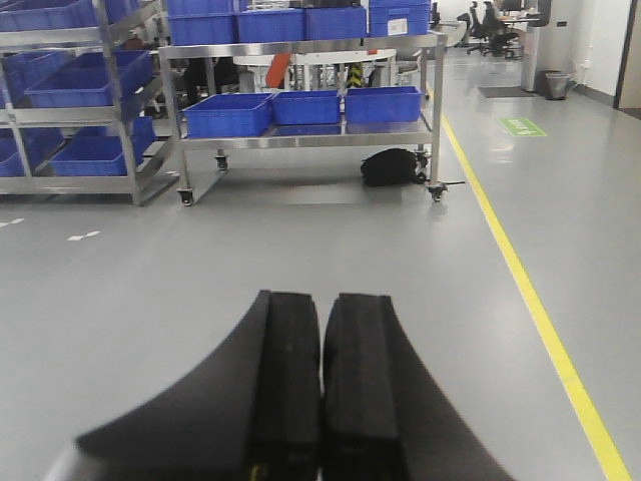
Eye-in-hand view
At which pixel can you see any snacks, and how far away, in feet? not in frame
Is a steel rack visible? yep
